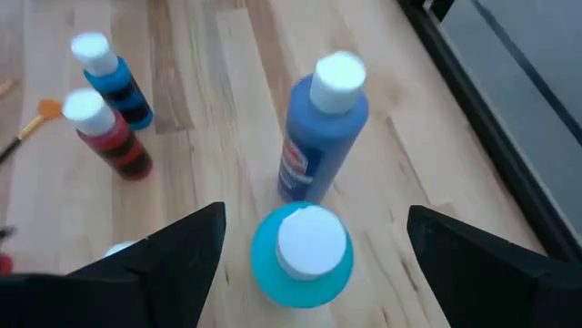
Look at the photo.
If x-coordinates increased from the right edge toward the left edge, would the red bottle at (104, 131) have a lower x-coordinate than the white cap at (338, 80)? No
To bring the white cap at (338, 80) into the middle of the view after focusing on the red bottle at (104, 131), should I tell the operator to pan right or left? Right
Cropping away the upper part of the picture bit by bit, which of the white cap at (338, 80) or the red bottle at (104, 131) is the last to remain? The red bottle
